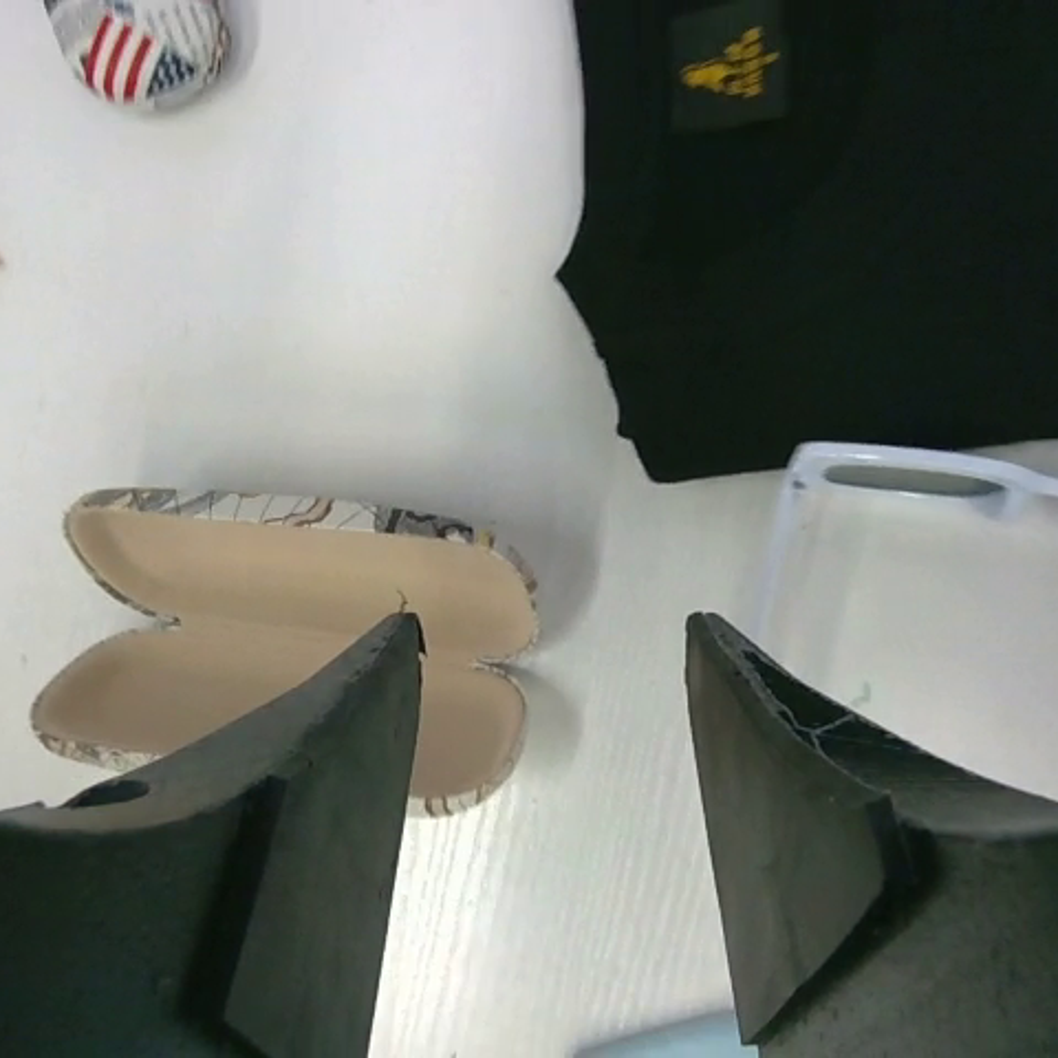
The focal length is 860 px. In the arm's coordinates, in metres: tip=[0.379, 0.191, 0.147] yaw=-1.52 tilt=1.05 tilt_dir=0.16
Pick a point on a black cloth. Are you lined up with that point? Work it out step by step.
Black cloth: pixel (918, 219)
Spot straight below the gripper: (634, 645)
Offset right in the picture ≈ 0.092 m
Offset up in the picture ≈ 0.127 m
Picture right, in the arm's axes = (cos(yaw), sin(yaw)) = (cos(-1.52), sin(-1.52)) = (0.051, -0.999)
Picture up, in the arm's axes = (-sin(yaw), cos(yaw)) = (0.999, 0.051)
Move = offset right × picture right + offset up × picture up = 0.092 × (0.051, -0.999) + 0.127 × (0.999, 0.051) = (0.132, -0.085) m
Target = tip + move = (0.379, 0.191) + (0.132, -0.085) = (0.511, 0.106) m
Length of the move = √(0.132² + (-0.085)²) = 0.157 m
Lined up (within 0.02 m)? 0.157 ≥ 0.02, so no
